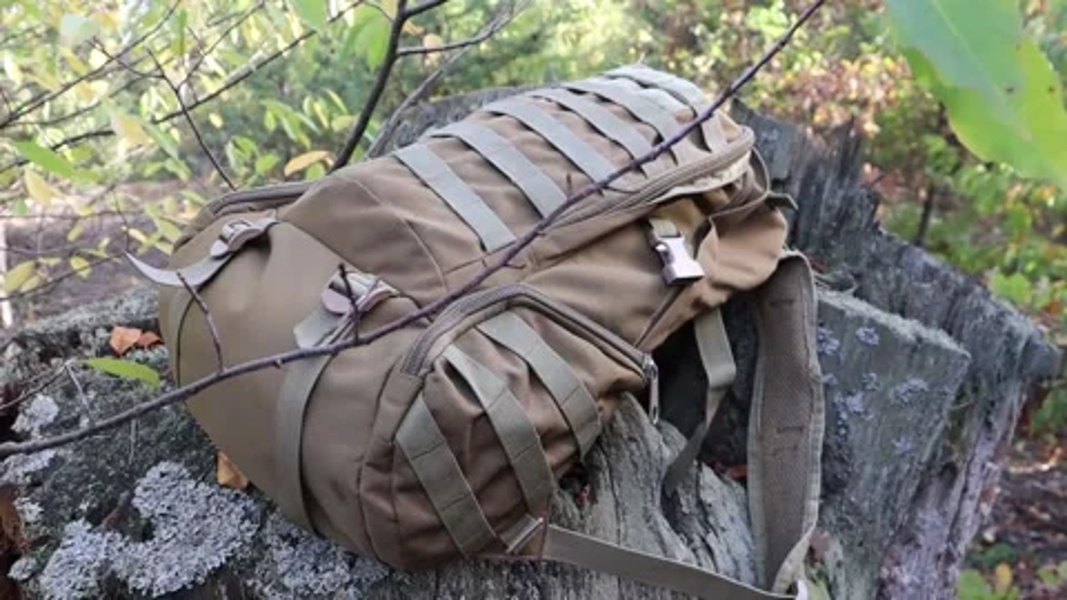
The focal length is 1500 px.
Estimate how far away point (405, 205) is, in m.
1.018
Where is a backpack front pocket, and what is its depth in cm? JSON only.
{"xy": [501, 416], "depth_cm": 94.4}
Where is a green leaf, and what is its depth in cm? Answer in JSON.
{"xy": [125, 370], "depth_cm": 99.1}
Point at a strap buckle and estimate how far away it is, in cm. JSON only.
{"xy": [359, 290], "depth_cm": 96.9}
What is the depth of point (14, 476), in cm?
108.4
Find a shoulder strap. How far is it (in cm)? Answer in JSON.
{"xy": [785, 425], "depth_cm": 119.4}
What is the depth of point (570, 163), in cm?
109.5
